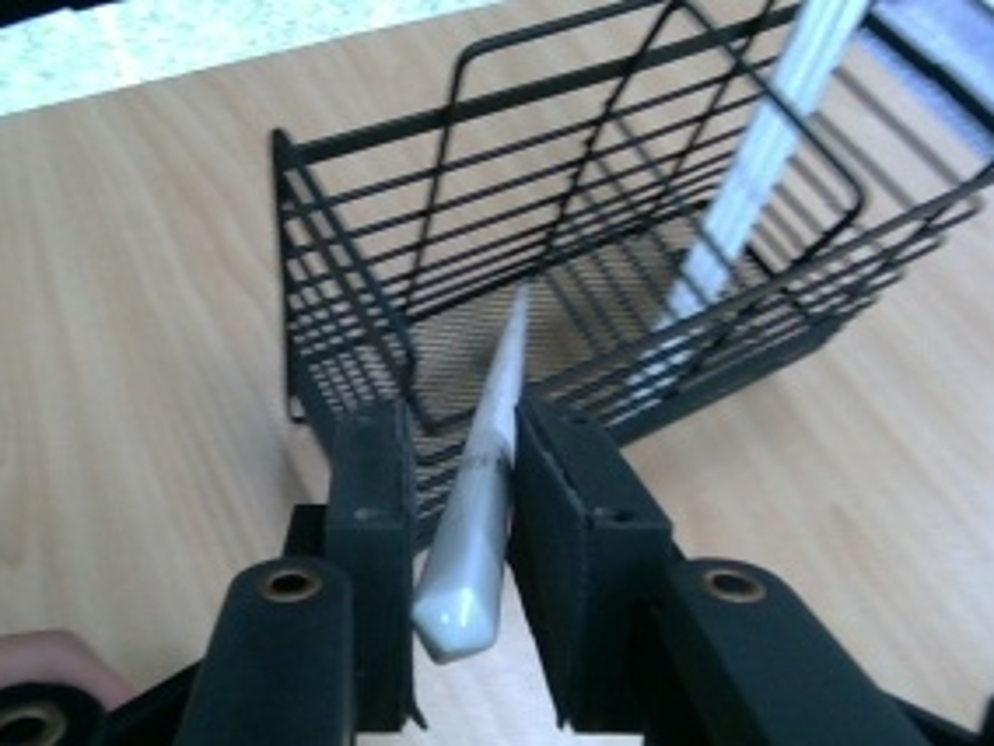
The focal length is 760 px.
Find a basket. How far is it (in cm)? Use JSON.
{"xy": [589, 232], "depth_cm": 34.6}
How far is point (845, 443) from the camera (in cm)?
31.0
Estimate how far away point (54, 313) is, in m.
0.313
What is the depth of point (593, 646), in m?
0.077
